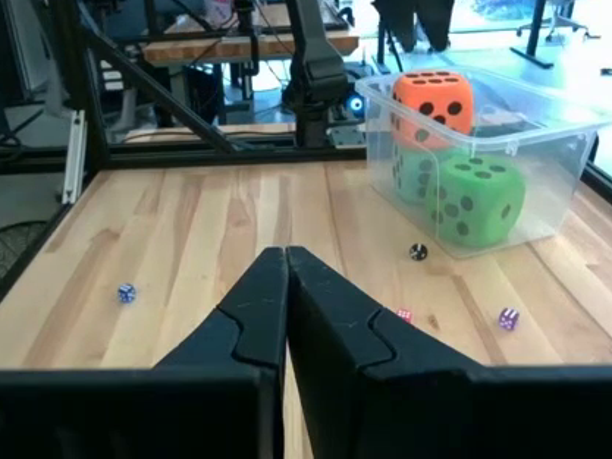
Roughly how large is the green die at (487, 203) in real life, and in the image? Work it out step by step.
Physical size ≈ 8.7 cm
Edge pixels: (439, 187), (519, 214)
Apparent size = sqrt((519 - 439)^2 + (214 - 187)^2) = 84 px
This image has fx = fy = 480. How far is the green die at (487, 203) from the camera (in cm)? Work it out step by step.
Distance = focal length * physical size / apparent size = 480 * 8.7 / 84 = 49.7 cm
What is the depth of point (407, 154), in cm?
56.2
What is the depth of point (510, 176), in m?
0.480
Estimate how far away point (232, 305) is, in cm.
7.6
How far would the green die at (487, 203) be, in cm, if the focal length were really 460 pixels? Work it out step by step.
Distance = focal length * physical size / apparent size = 460 * 8.7 / 84 = 47.6 cm
